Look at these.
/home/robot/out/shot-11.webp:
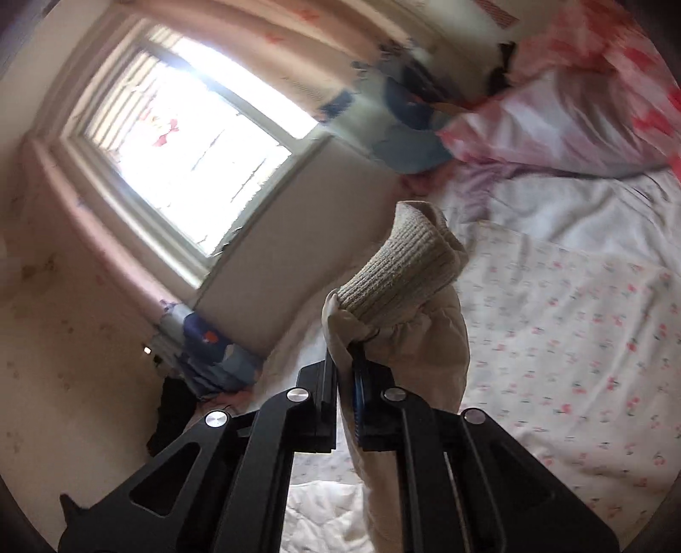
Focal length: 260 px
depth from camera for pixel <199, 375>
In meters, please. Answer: 1.00 m
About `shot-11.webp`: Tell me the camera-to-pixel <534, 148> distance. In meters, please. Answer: 0.32 m
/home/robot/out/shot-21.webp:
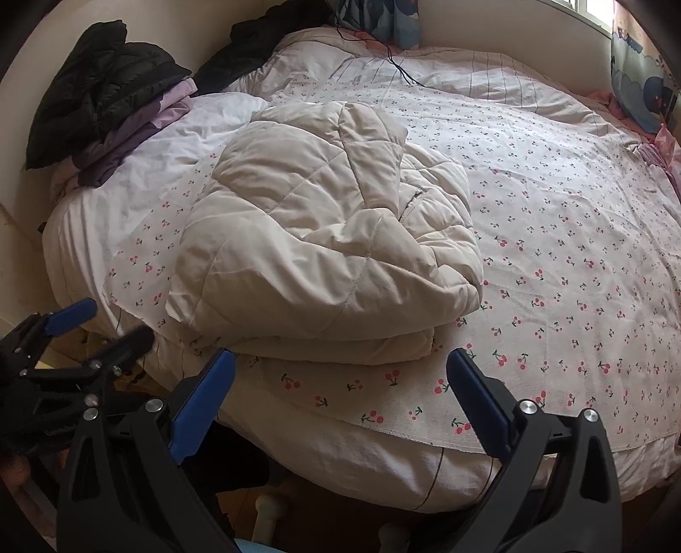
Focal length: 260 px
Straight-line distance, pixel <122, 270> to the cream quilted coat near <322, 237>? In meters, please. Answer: 0.35 m
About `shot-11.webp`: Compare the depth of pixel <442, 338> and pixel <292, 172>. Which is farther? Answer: pixel <292, 172>
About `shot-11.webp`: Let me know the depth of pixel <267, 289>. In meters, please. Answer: 1.01 m
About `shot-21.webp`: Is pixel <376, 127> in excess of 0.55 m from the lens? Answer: nope
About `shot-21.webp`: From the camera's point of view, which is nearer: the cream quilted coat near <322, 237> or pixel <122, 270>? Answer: the cream quilted coat near <322, 237>
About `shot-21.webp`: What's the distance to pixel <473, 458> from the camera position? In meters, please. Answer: 0.17 m
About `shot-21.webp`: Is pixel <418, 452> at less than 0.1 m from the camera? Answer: nope
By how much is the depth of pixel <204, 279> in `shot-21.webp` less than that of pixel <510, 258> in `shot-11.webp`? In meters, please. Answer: 0.18 m
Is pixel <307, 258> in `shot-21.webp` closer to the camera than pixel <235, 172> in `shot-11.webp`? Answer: yep
